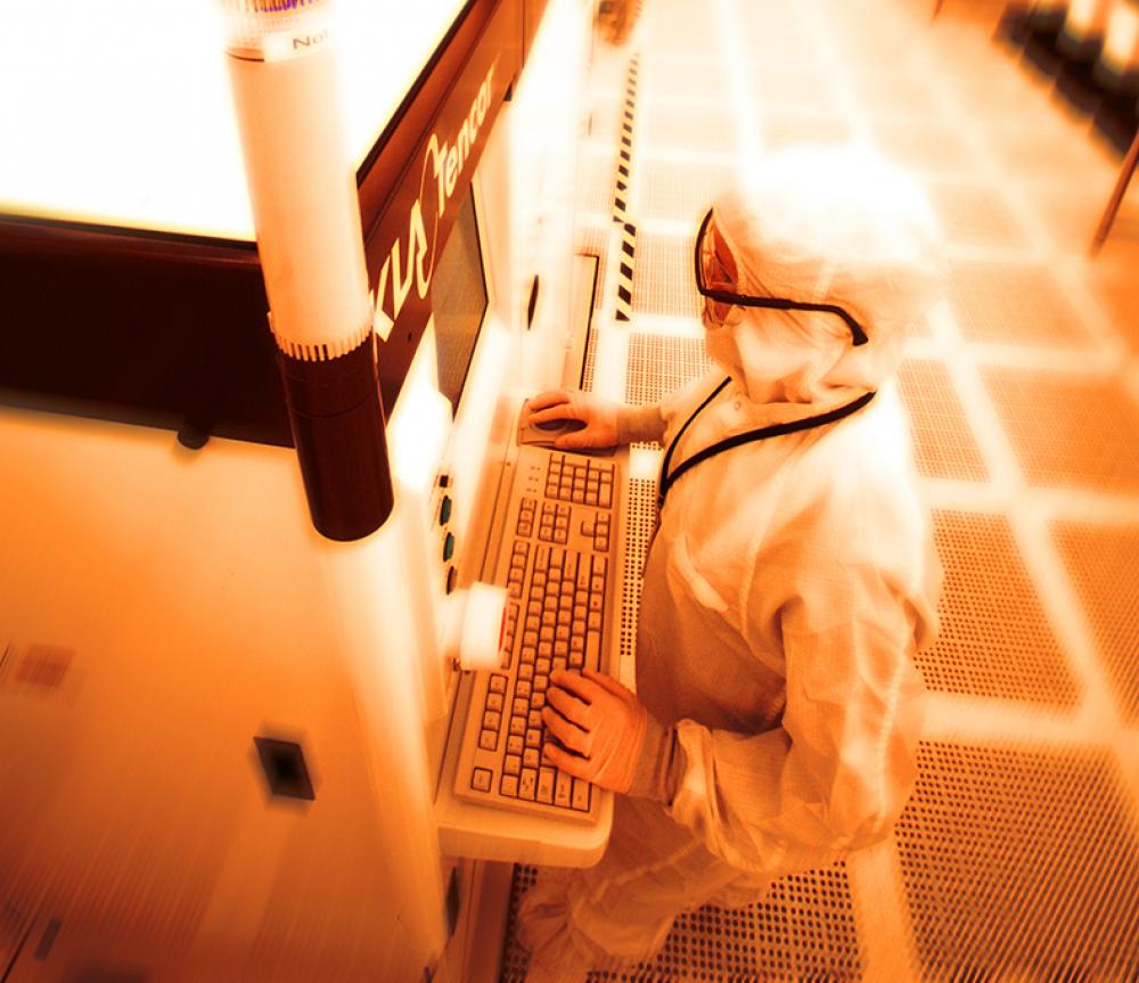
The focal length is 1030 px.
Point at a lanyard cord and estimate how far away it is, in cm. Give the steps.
Pixel: (743, 439)
Edge pixels: (661, 466), (873, 393)
Span in pixels = √((873 - 661)² + (466 - 393)²) = 224 px
True span ≈ 23.9 cm
Distance from the camera = focal length × true span / span in pixels = 1030 × 23.9 / 224 = 109.9 cm
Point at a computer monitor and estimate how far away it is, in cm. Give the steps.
Pixel: (458, 302)
Edge pixels: (451, 411), (467, 195)
Span in pixels = √((467 - 451)² + (411 - 195)²) = 217 px
True span ≈ 23.5 cm
Distance from the camera = focal length × true span / span in pixels = 1030 × 23.5 / 217 = 111.5 cm
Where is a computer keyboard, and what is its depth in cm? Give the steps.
Pixel: (543, 628)
Edge pixels: (513, 809), (578, 457)
Span in pixels = √((578 - 513)² + (809 - 457)²) = 358 px
True span ≈ 42.9 cm
Distance from the camera = focal length × true span / span in pixels = 1030 × 42.9 / 358 = 123.4 cm
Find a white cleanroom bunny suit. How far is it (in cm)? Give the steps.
Pixel: (777, 572)
Edge pixels: (652, 953), (862, 156)
Span in pixels = √((862 - 652)² + (953 - 156)²) = 824 px
True span ≈ 84.3 cm
Distance from the camera = focal length × true span / span in pixels = 1030 × 84.3 / 824 = 105.4 cm
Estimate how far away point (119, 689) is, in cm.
86.4
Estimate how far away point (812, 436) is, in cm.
106.6
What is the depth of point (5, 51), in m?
0.731
